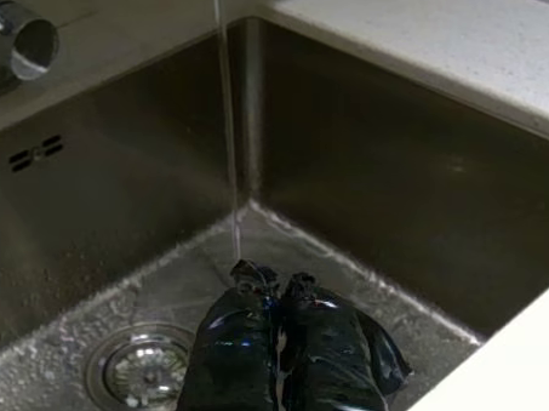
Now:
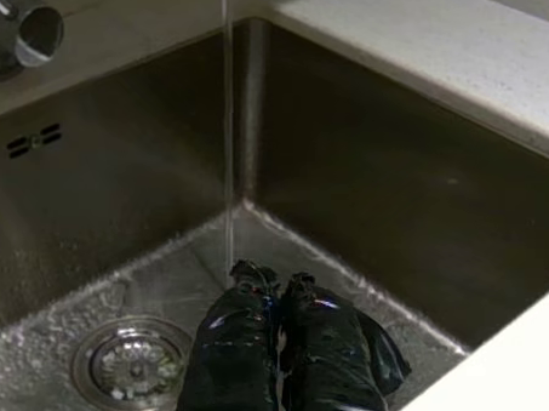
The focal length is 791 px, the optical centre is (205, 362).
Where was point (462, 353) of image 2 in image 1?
[476, 343]
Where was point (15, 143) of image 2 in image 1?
[17, 157]
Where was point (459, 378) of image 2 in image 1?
[472, 370]
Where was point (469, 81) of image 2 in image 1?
[470, 69]
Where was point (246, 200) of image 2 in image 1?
[252, 200]
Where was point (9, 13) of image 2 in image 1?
[3, 28]
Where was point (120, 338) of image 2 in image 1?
[133, 345]
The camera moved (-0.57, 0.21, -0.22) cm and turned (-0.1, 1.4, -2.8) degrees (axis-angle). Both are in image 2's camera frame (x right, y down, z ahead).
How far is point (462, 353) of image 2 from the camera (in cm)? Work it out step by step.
Match in image 1: (476, 343)
Lens distortion: small
Without the rotation = (476, 343) rotated by (0.1, -1.4, 2.8) degrees = (455, 354)
Shift in x = 455 − 462 = -7 px, too small to triangulate
Estimated depth ≈ 67.4 cm
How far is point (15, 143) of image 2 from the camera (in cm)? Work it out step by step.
Match in image 1: (17, 157)
Lens distortion: small
Without the rotation = (17, 157) rotated by (0.1, -1.4, 2.8) degrees = (7, 145)
Shift in x = 7 − 15 = -8 px, too small to triangulate
Estimated depth ≈ 59.1 cm
